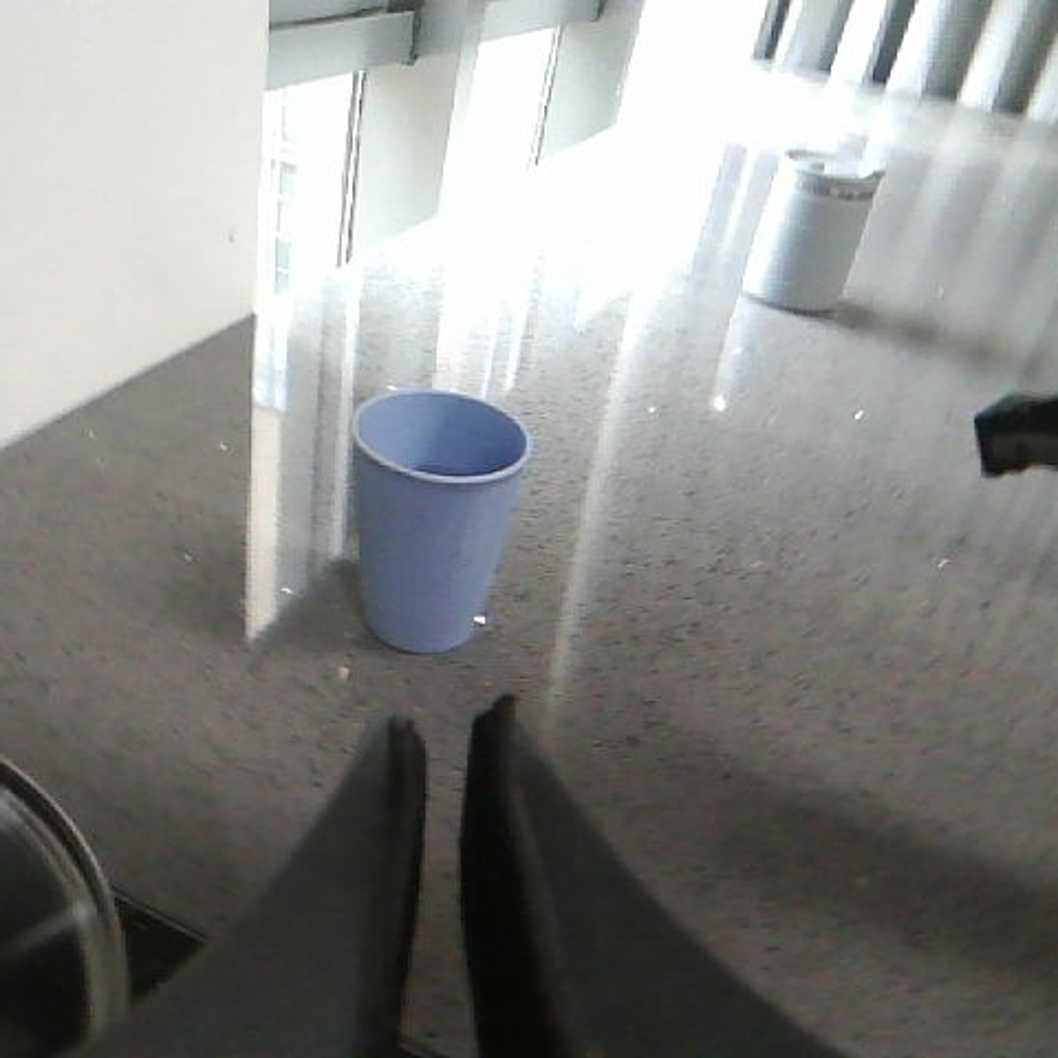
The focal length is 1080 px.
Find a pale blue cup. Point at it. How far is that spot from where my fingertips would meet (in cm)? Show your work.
Where the fingertips would meet: pixel (447, 794), depth: about 11.6 cm
Pale blue cup: pixel (437, 457), depth: about 52.1 cm
Ahead = object depth - fingertip depth = 52.1 - 11.6 = 40.5 cm
Right of the fingertips: about -0.6 cm
Down from the fingertips: about -4.6 cm
Straight-line distance = sqrt(ahead^2 + right^2 + down^2) = sqrt(40.5^2 + (-0.6)^2 + (-4.6)^2) = 40.8 cm
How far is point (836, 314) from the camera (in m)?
1.029
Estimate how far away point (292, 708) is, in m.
0.483
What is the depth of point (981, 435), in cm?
31.0
